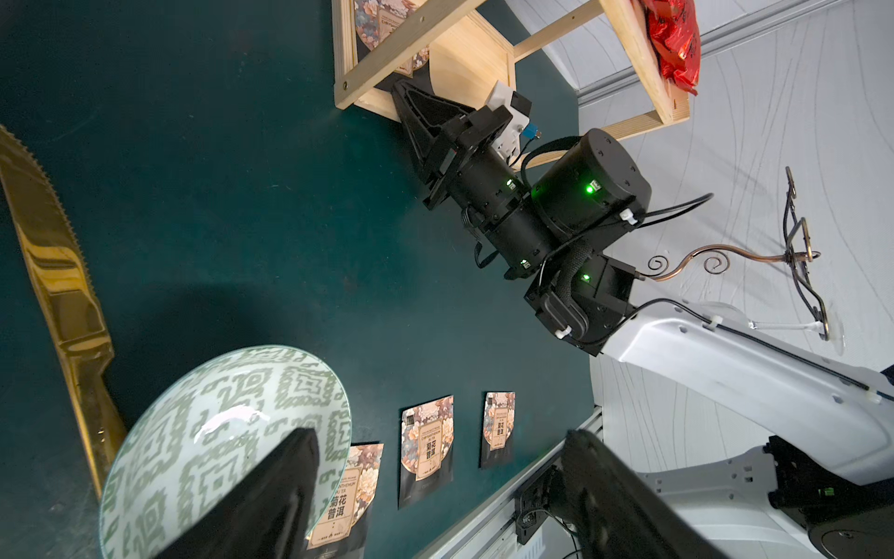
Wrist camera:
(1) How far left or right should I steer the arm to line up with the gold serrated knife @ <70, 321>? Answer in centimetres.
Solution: Looks like 19.2 cm to the left.
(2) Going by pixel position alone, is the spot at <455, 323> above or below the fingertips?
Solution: The spot at <455, 323> appears above the fingertips in the image.
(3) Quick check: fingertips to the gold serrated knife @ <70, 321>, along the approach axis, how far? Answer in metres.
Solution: 0.070 m from the fingertips.
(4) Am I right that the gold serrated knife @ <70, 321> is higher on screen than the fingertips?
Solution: Yes.
